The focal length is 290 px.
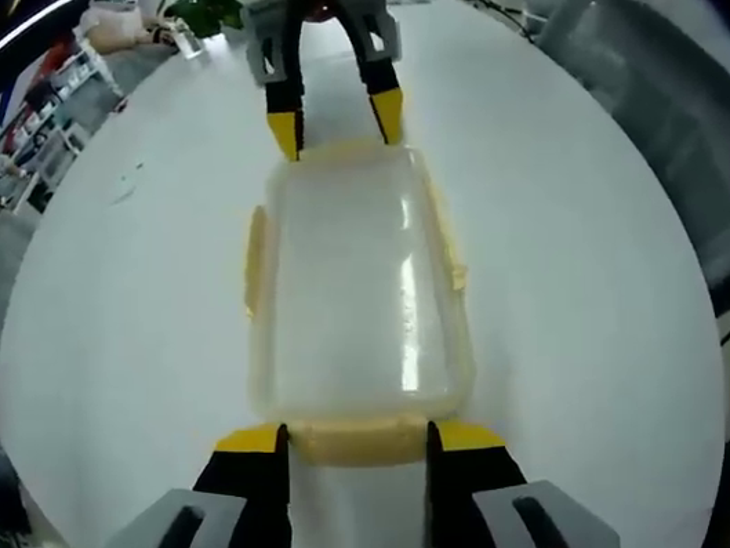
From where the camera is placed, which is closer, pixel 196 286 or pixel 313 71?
pixel 196 286

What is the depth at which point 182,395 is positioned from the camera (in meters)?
0.15

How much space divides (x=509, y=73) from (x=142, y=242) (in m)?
0.44

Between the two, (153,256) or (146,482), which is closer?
(146,482)

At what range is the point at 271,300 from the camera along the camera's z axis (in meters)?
0.17

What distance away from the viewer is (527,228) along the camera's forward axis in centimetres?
16.2

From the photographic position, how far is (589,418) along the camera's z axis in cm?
10.6

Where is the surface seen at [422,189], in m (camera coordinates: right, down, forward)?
(0.038, -0.056, 0.186)

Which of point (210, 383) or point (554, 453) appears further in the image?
point (210, 383)

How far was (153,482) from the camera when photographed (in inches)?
4.76

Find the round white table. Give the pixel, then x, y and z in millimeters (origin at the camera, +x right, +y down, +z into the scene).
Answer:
(571,274), at (124, -2, 144)

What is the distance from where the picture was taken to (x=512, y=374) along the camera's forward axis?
127 millimetres

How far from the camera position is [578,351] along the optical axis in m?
0.12

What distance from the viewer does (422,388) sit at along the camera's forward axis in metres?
0.13

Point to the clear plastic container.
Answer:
[358,294]

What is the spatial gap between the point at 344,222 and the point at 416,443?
0.434 ft

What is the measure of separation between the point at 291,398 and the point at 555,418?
0.453ft

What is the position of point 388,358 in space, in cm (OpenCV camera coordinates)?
(1.2, 4.2, 14.2)

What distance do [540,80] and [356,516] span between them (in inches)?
17.15

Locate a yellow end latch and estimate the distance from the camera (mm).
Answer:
(353, 445), 110 mm
